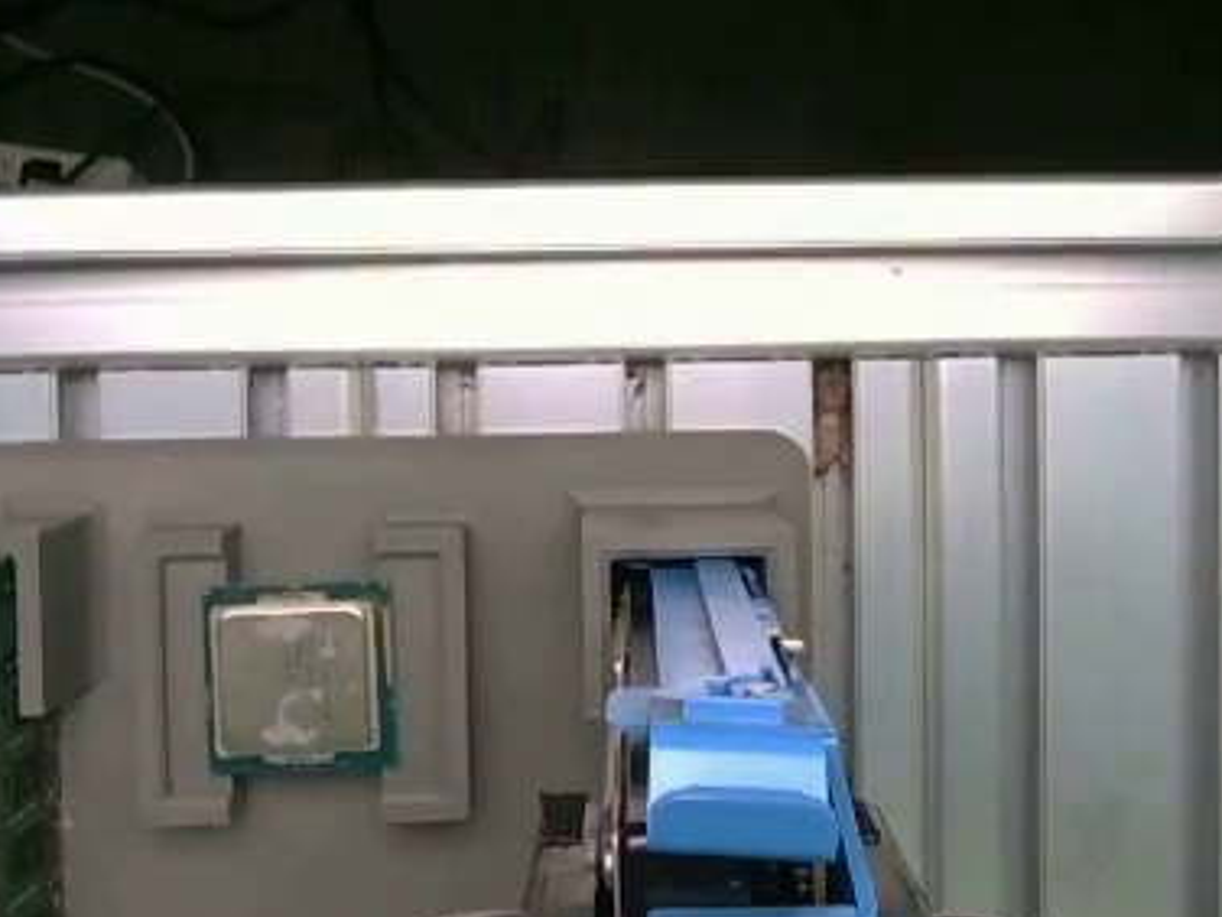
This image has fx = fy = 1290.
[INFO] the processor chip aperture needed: 35 millimeters
